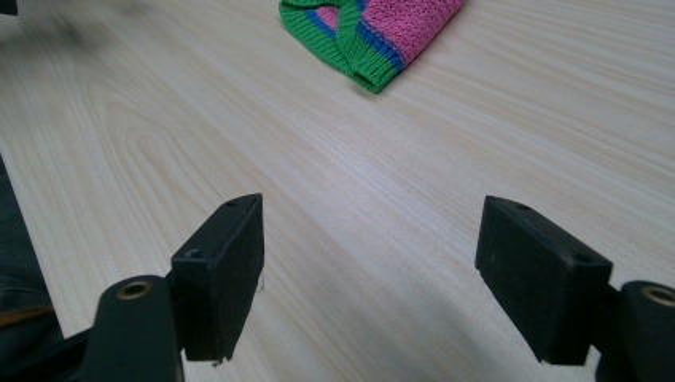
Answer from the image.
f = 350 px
From this vantage point, how far off is the point at (182,295)?
That's 6.5 cm.
How much more distant than the point at (78,255) is the point at (346,43)?
Just about 4.6 cm.
Say the depth of the point at (648,80).
That's 16.5 cm.
How far is the point at (564,118) from where the picture was taken?
About 16.1 cm from the camera.
What's the as-the-crow-flies distance from the point at (527,287) to the point at (182,295)?
About 7.2 cm.
which is deeper the point at (527,287) or the point at (387,202)
The point at (387,202) is further away.
In three-dimensional space, how far apart are the point at (346,43) and the point at (648,80)?
My estimate is 15.5 cm.
